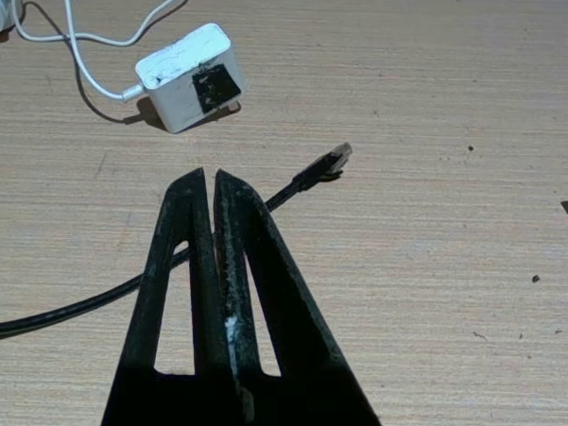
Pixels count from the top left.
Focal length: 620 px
* **true distance the point at (322, 187) to the point at (485, 4):** 11 inches
* **viewer distance to the point at (322, 187):** 15 inches
* **farther from viewpoint the point at (502, 56) vs the point at (159, 62):** the point at (502, 56)
